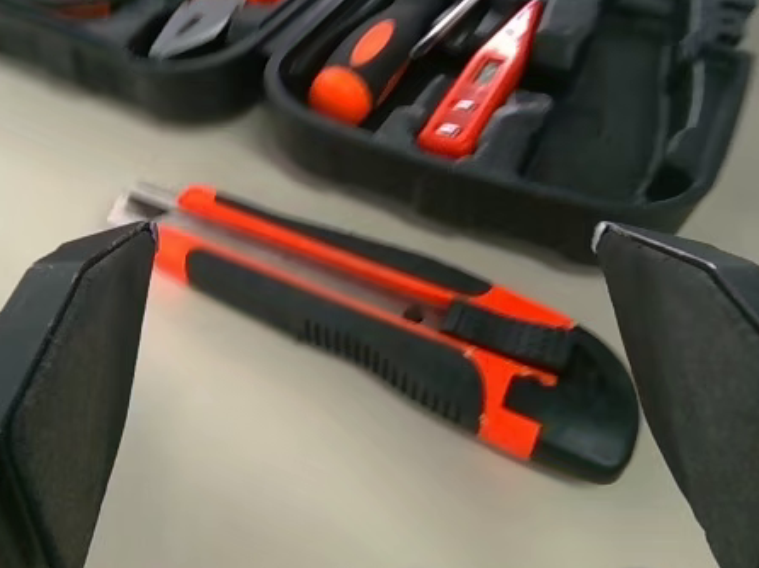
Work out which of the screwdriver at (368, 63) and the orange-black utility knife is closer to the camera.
orange-black utility knife
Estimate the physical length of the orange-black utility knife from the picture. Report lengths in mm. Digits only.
136
